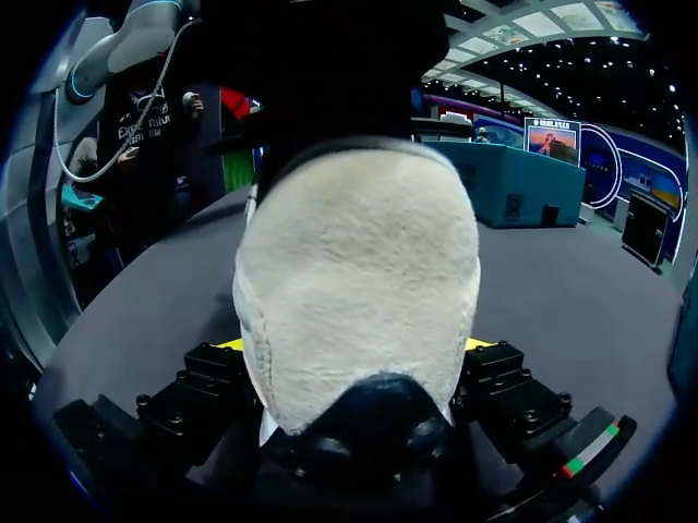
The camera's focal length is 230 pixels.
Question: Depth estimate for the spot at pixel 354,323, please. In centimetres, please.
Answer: 5.1 centimetres

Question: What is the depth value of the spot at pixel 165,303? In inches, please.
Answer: 6.8 inches

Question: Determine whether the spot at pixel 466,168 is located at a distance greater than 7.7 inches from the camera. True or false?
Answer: True

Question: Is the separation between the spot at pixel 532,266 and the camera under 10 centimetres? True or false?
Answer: False

